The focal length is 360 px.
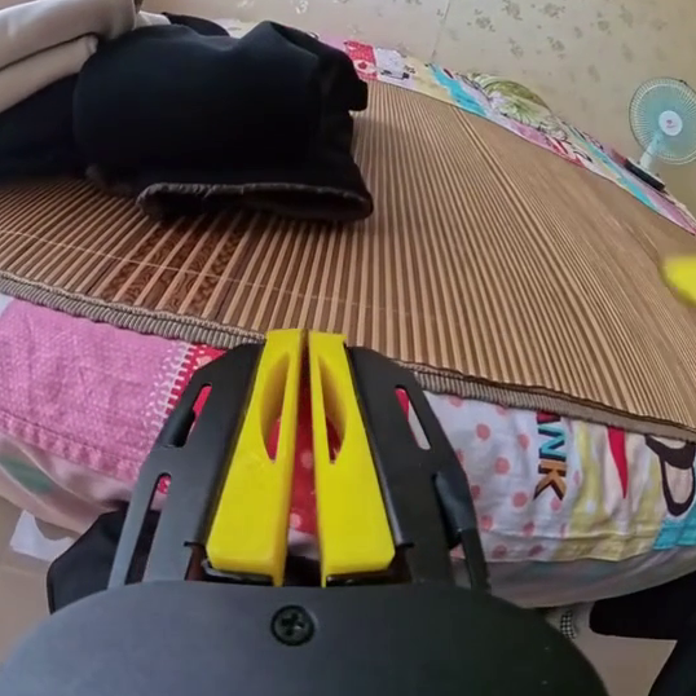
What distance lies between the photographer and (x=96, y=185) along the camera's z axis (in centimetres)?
27.8

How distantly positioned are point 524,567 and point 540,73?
2.000 m

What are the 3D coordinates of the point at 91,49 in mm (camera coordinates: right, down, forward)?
(-227, -274, 206)

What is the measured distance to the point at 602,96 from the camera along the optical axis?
1.322 m

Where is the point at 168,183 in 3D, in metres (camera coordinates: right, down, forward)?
(-0.139, -0.130, 0.246)

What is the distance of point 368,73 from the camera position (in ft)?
3.161

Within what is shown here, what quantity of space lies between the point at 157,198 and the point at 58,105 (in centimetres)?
15.6

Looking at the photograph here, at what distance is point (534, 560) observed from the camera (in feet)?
0.751

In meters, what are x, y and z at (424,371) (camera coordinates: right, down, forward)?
(0.052, 0.016, 0.240)

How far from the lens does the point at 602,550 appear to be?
234 millimetres

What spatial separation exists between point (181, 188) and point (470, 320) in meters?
0.253

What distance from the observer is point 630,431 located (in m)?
0.264

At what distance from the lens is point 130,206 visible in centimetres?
27.0

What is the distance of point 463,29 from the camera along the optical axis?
1.223 meters

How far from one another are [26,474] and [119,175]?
0.883 feet

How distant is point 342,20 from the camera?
1239mm
